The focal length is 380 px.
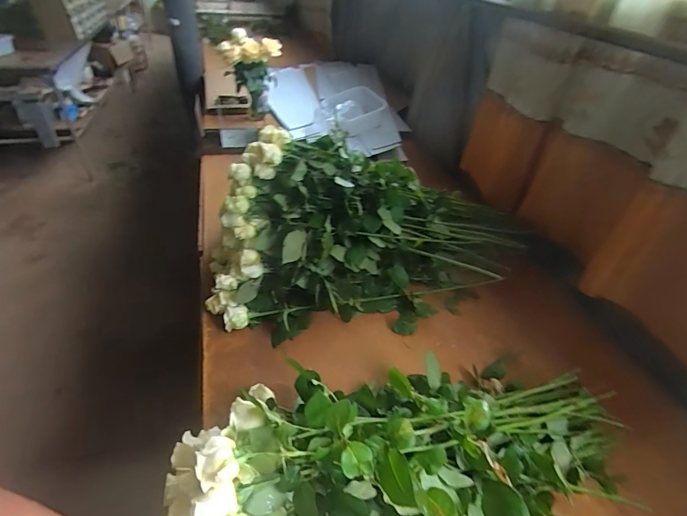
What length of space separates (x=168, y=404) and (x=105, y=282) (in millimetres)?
645

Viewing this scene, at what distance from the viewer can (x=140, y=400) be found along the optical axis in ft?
5.660

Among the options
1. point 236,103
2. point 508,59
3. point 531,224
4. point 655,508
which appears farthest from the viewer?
point 236,103

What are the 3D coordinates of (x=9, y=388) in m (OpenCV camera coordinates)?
(-1.346, 0.524, 1.585)

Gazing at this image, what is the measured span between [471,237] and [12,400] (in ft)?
6.108

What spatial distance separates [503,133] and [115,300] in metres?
1.808

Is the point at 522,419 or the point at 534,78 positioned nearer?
the point at 522,419

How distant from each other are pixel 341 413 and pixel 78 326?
68.76 inches

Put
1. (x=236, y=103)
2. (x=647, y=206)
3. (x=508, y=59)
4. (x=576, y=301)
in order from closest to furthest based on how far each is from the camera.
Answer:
(x=647, y=206)
(x=576, y=301)
(x=508, y=59)
(x=236, y=103)

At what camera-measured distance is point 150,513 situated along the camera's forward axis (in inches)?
57.35

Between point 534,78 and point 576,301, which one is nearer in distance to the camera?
point 576,301

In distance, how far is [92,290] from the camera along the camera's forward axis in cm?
181.3

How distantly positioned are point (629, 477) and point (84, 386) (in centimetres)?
190.7

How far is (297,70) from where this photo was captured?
232.4 centimetres

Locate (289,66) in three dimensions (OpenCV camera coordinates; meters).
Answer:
(-0.330, -1.171, 2.318)

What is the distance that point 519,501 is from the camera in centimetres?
48.7

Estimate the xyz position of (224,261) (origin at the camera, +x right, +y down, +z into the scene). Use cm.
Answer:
(-28.5, 0.8, 92.3)

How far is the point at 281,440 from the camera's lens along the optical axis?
460mm

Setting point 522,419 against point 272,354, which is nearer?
point 522,419

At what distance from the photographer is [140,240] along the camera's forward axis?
1.905 m

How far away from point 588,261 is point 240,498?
2.939 ft

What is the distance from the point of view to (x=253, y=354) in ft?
2.626

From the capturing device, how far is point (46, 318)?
5.615 feet
